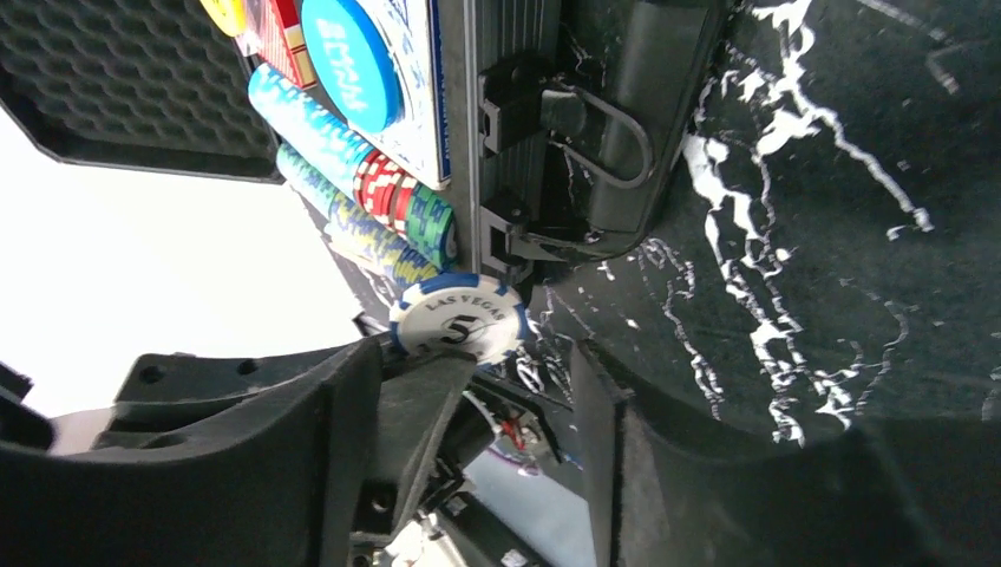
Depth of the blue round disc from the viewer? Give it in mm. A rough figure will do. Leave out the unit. 172
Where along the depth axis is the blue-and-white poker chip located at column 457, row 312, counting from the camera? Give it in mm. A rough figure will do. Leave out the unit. 143
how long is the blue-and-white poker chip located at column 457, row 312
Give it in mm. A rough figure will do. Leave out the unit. 38
